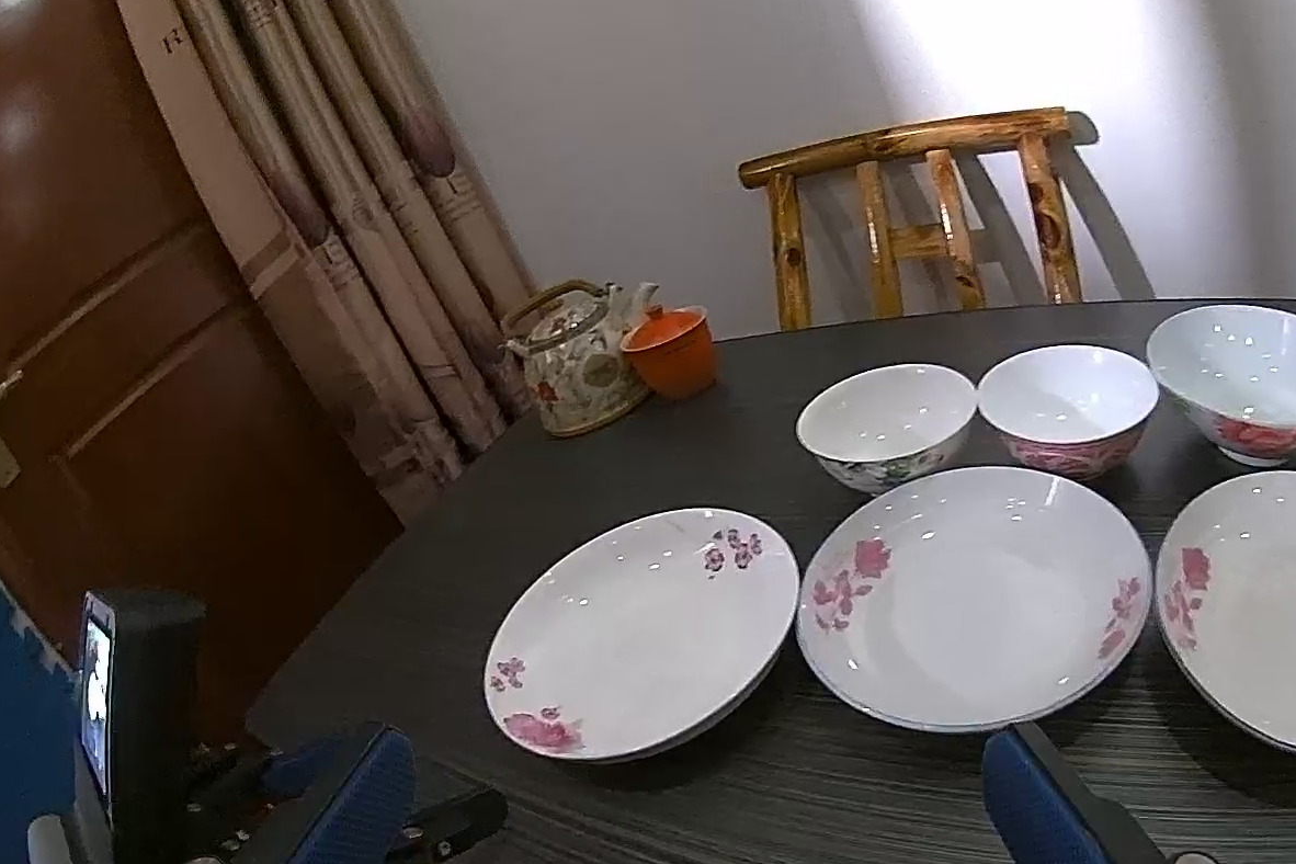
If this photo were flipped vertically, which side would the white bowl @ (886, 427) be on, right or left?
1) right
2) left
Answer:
1
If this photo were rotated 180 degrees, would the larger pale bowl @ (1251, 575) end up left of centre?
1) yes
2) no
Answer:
1
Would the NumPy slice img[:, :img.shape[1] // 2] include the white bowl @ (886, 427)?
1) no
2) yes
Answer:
1
